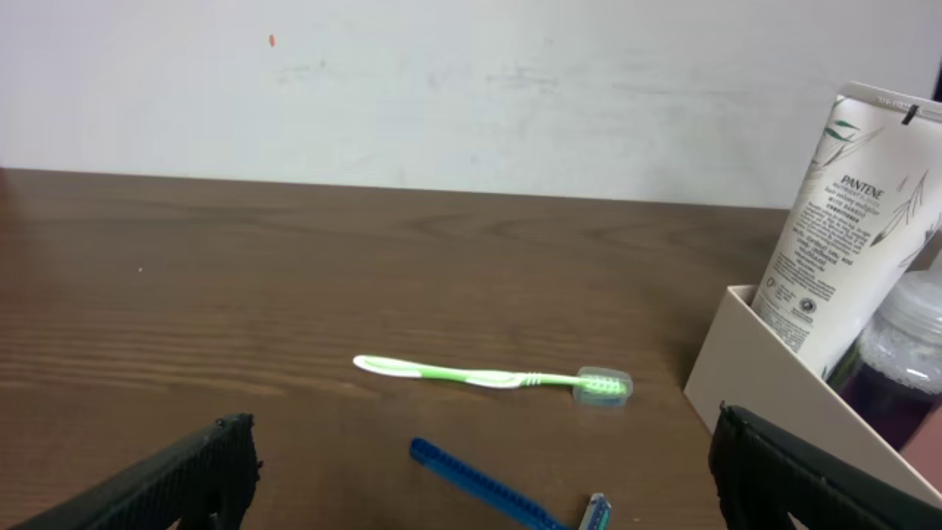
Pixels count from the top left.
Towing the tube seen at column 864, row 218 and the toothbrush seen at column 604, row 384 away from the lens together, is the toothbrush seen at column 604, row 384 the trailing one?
No
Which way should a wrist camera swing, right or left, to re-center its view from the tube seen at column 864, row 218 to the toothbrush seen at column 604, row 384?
Left
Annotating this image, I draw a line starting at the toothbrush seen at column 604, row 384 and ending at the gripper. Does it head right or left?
Left
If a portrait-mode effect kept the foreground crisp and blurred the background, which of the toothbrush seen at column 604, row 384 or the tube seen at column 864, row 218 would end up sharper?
The tube
